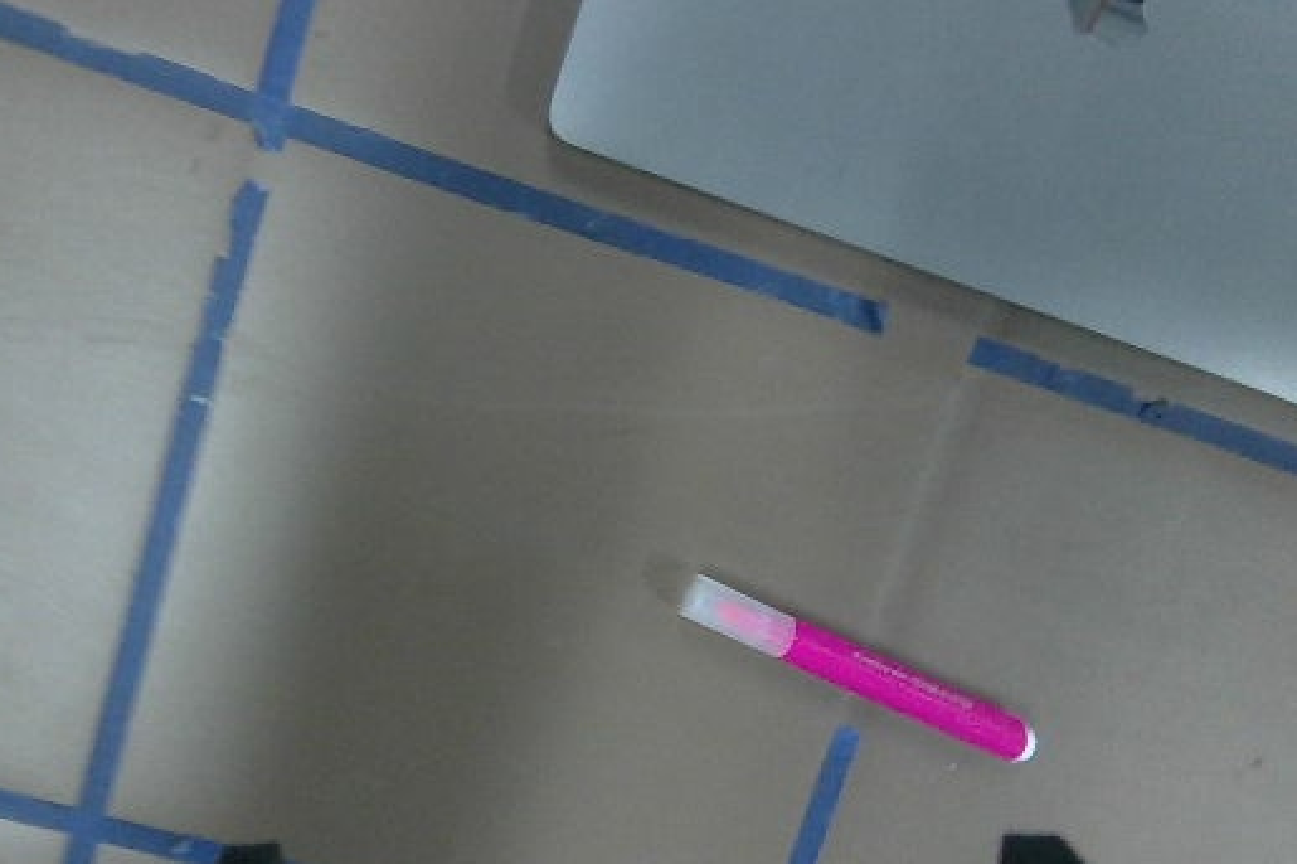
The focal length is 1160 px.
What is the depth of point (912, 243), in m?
0.42
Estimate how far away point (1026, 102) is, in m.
0.41
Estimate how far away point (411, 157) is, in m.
0.40
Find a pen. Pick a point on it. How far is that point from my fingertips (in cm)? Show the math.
Where the fingertips would meet: at (633, 863), depth ≈ 16.0 cm
Pen: at (857, 671), depth ≈ 42.8 cm
Ahead = object depth − fingertip depth = 42.8 − 16.0 = 26.8 cm
Right of the fingertips ≈ 10.2 cm
Down from the fingertips ≈ 2.7 cm
Straight-line distance = √(ahead² + right² + down²) = √(26.8² + 10.2² + 2.7²) = 28.8 cm
